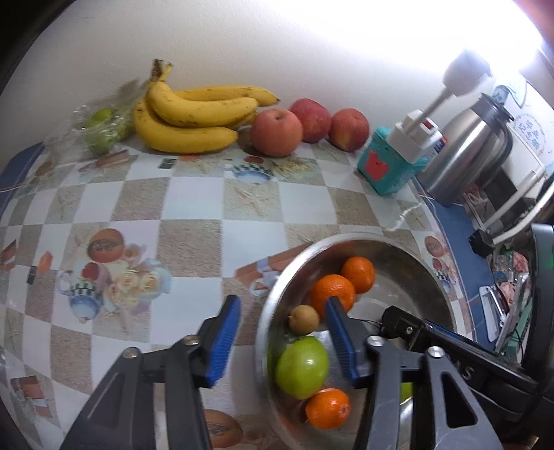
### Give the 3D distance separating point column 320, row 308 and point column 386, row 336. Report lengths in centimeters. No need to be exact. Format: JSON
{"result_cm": 8}

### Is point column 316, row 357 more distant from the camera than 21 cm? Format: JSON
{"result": false}

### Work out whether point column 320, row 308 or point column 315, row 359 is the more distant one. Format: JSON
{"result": "point column 320, row 308"}

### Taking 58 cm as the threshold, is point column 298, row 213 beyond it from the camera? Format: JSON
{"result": false}

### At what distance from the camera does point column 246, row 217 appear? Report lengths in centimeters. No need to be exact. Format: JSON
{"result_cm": 22}

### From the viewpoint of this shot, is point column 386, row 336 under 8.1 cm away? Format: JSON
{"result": false}

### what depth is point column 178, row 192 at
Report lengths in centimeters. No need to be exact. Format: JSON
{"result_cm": 21}

